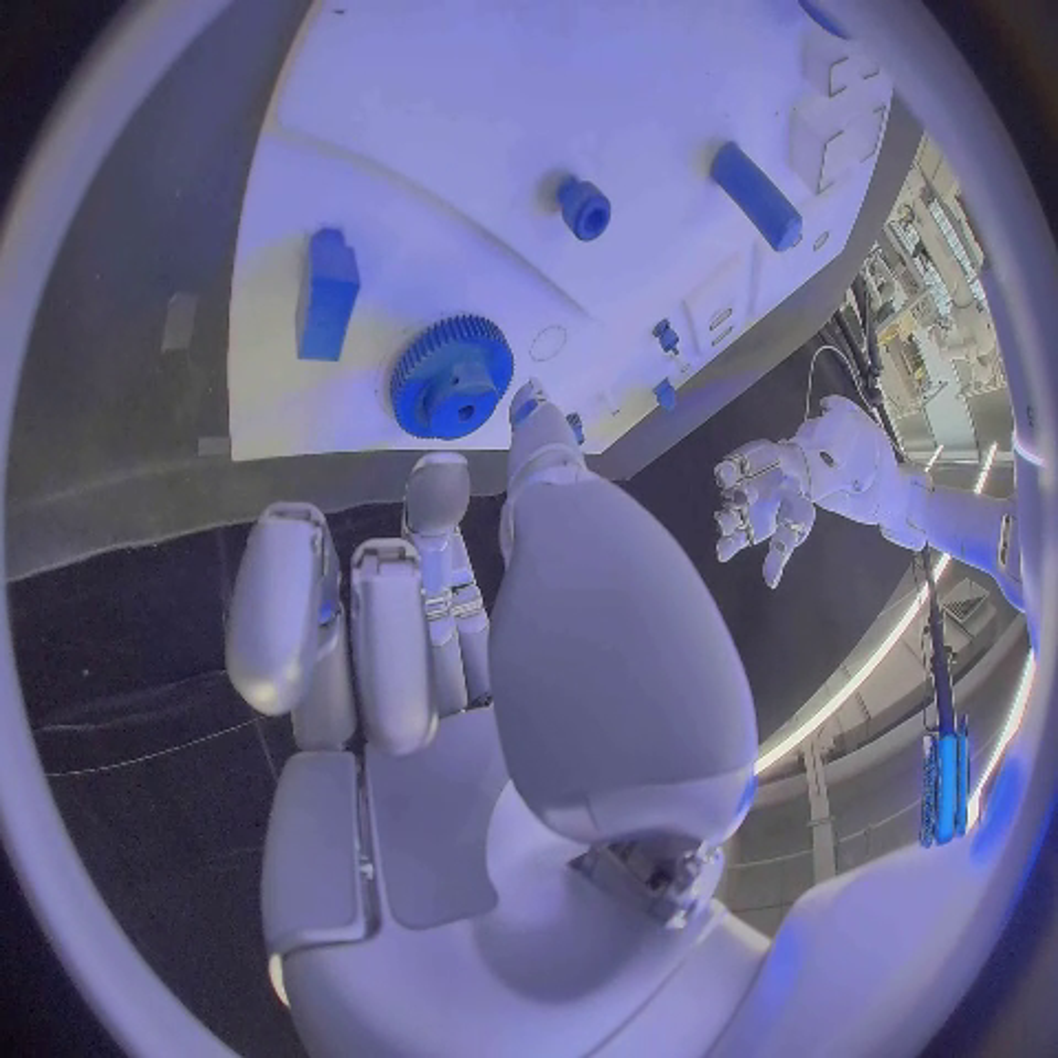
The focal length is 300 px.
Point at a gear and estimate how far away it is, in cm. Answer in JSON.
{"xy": [450, 375], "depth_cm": 11.5}
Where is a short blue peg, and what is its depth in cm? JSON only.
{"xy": [585, 208], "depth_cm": 6.3}
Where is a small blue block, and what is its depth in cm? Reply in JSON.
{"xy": [327, 292], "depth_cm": 5.2}
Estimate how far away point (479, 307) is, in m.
0.11
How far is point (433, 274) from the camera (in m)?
0.09
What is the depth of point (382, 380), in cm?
11.7
